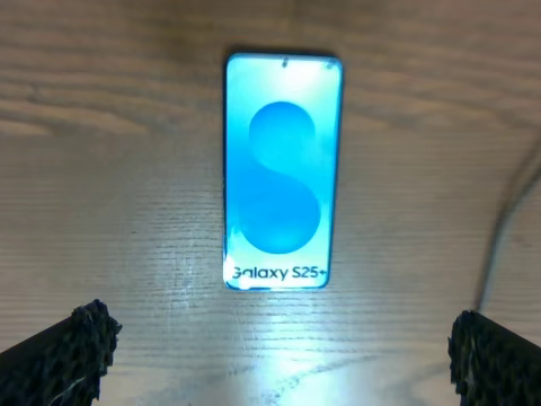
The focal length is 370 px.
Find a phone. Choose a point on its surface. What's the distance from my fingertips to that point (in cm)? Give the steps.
Where the fingertips would meet: at (278, 333), depth: about 9.5 cm
Phone: at (283, 86), depth: about 22.9 cm
Forward = object depth - fingertip depth = 22.9 - 9.5 = 13.4 cm
Right of the fingertips: about 0.2 cm
Down from the fingertips: about -10.7 cm
Straight-line distance = sqrt(forward^2 + right^2 + down^2) = sqrt(13.4^2 + 0.2^2 + (-10.7)^2) = 17.1 cm
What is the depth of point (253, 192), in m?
0.24
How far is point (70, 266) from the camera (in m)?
0.25
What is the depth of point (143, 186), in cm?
24.3
